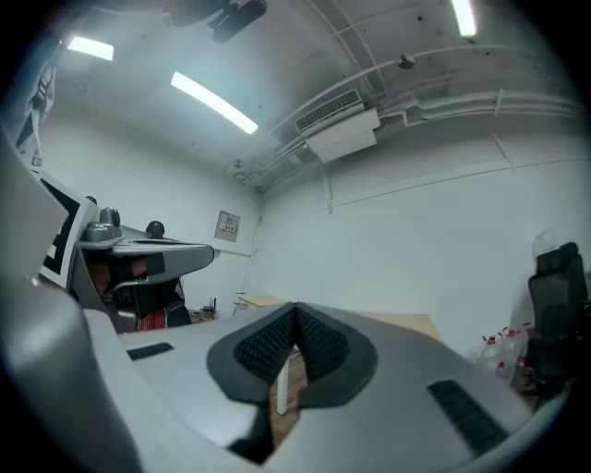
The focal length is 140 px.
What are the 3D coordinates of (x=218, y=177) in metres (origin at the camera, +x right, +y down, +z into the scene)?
(-1.456, -1.079, 2.251)

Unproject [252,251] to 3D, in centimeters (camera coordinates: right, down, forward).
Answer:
(-88.2, 29.5, 263.7)

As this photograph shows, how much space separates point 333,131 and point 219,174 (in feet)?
6.814

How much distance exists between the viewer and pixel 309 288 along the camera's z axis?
1.747 m

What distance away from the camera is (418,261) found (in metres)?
1.069

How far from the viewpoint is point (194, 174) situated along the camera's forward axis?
1.907 m

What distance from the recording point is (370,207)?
1.502 m

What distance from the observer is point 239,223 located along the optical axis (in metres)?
2.504

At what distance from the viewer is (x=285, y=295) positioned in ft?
6.436

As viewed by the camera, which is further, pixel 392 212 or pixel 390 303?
pixel 392 212

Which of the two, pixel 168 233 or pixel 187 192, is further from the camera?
pixel 187 192

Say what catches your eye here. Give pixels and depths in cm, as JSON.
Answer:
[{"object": "table", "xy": [406, 320], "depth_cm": 90.2}]

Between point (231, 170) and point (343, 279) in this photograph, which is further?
point (231, 170)

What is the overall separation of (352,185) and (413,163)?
810mm

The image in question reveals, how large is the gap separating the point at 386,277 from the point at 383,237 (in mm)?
412

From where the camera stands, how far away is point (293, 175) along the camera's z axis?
242.4 centimetres

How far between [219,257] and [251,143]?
189.7 centimetres

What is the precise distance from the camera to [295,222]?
7.192 ft
